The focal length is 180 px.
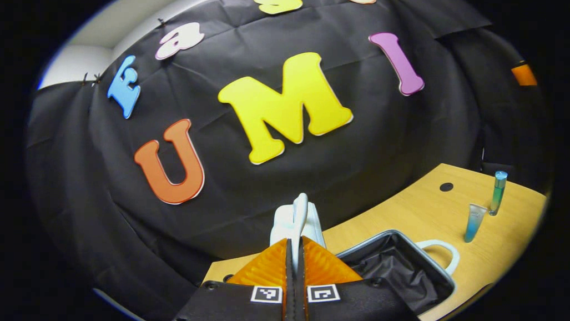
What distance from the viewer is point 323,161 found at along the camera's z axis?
0.49 m

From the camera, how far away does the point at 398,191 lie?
51.1cm

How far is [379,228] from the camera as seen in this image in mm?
433

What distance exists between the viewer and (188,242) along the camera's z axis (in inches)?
21.43

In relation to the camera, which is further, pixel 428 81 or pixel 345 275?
pixel 428 81

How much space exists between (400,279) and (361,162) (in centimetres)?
38.1

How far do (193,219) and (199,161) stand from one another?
23.6 centimetres

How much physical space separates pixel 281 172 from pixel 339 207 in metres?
0.22

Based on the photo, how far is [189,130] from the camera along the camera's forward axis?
499 mm

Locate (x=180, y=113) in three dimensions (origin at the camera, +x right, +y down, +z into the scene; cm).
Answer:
(-35.4, -17.6, 49.7)

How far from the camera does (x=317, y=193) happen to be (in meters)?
0.51

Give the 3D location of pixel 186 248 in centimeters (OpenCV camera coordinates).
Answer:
(-41.3, 40.5, 55.6)

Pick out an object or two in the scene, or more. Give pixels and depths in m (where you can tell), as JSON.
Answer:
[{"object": "taller blue-green tube", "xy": [497, 192]}, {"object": "wooden table", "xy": [408, 214], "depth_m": 0.415}, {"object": "short blue tube", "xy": [474, 223]}]

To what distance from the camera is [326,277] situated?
7.3cm

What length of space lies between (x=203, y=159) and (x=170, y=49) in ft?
1.82

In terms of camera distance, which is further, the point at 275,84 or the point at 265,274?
the point at 275,84

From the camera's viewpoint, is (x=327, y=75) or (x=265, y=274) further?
(x=327, y=75)

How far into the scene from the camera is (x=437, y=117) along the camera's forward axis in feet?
1.53
